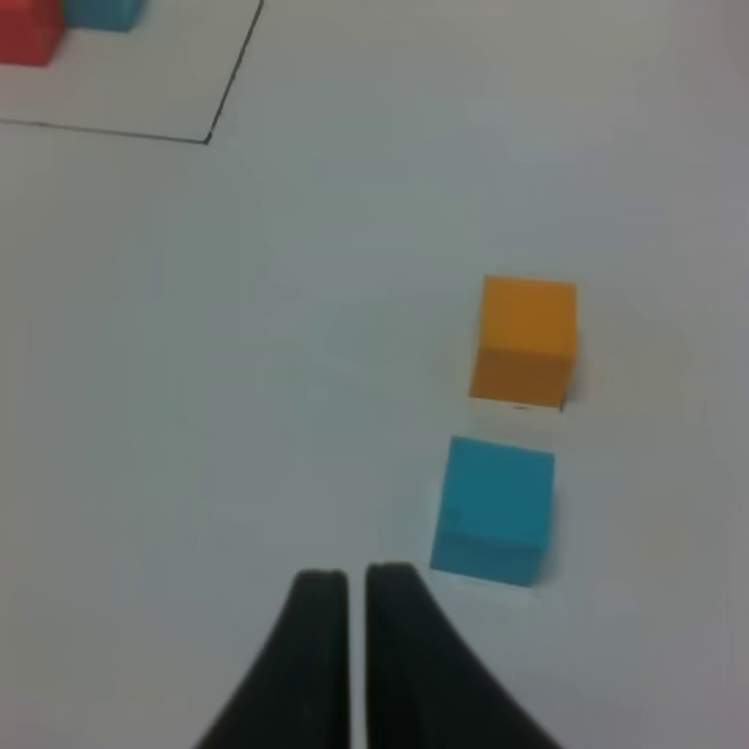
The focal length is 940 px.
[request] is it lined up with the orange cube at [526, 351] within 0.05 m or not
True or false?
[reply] False
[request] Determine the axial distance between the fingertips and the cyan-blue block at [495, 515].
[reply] ~0.206 m
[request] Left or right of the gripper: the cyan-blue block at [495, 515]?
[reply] Right
